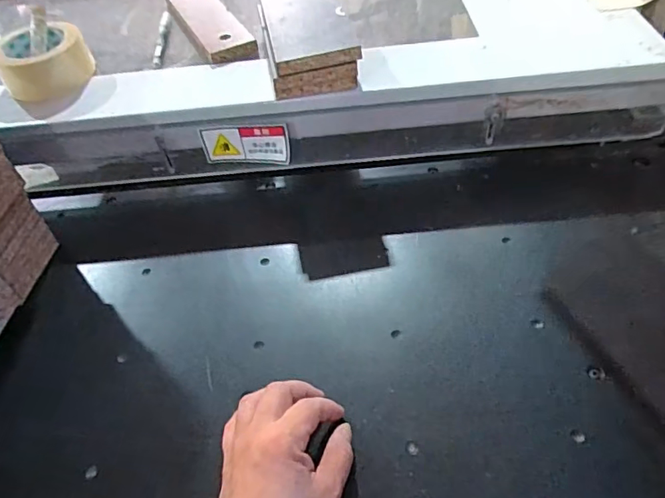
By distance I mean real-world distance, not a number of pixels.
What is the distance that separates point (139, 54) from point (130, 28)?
6.9 centimetres

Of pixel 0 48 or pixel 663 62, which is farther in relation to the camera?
pixel 0 48

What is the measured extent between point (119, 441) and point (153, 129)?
335mm

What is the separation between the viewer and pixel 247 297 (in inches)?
20.99

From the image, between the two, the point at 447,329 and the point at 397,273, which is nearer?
the point at 447,329

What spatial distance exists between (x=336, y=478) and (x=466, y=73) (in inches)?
17.39

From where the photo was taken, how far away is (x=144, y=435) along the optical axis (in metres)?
0.44

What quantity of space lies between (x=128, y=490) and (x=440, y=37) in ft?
1.94

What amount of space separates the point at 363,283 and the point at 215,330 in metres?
0.15

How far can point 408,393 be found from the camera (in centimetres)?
44.2

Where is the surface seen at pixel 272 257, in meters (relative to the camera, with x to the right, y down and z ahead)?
(-0.065, 0.009, 0.566)

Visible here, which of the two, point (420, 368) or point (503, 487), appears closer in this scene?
point (503, 487)

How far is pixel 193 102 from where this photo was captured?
0.63 metres

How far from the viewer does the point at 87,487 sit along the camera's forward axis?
418mm

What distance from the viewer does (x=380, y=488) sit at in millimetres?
394

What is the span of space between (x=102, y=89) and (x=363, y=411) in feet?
1.58

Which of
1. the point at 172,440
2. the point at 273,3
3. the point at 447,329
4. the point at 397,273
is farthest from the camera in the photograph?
the point at 273,3

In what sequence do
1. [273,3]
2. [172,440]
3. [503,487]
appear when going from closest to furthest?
[503,487] < [172,440] < [273,3]

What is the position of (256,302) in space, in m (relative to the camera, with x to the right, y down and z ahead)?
(-0.077, 0.054, 0.526)

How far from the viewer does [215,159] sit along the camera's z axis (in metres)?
0.61

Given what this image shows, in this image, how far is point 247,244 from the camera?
0.59 meters

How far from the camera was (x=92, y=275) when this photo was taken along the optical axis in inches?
22.75

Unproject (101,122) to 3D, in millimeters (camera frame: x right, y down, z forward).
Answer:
(-260, -143, 584)
